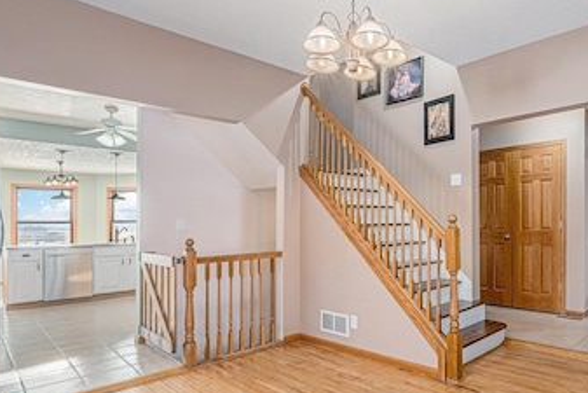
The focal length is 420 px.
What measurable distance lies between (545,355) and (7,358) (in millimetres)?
4924

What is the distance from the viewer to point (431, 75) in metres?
4.72

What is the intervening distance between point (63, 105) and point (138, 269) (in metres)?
2.47

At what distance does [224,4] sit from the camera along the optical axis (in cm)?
341

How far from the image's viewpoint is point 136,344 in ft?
15.6

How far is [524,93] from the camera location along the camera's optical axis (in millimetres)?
3546

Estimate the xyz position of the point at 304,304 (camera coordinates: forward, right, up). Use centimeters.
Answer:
(446, 16, -114)

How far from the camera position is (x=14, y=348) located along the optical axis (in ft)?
16.2

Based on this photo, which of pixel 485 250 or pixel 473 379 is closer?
pixel 473 379

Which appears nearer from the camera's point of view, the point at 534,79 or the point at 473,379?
the point at 473,379

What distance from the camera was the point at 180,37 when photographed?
395cm

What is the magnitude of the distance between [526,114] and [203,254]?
397cm

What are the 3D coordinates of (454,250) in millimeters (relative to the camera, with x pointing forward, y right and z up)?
(2990, 1225, -409)

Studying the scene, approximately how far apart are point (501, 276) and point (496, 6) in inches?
142

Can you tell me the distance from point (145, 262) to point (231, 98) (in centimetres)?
190

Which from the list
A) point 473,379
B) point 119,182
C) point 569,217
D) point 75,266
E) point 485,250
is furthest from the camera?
point 119,182

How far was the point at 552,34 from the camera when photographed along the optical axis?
3.31 meters

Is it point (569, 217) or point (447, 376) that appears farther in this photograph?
point (569, 217)

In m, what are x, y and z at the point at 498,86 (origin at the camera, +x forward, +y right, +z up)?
(3.79, 1.96, 1.06)

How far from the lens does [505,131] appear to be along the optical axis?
5318 millimetres

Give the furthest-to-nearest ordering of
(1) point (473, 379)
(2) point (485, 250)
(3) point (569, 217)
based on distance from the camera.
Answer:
(2) point (485, 250)
(3) point (569, 217)
(1) point (473, 379)

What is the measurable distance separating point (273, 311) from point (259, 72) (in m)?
2.39

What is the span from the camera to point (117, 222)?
416 inches
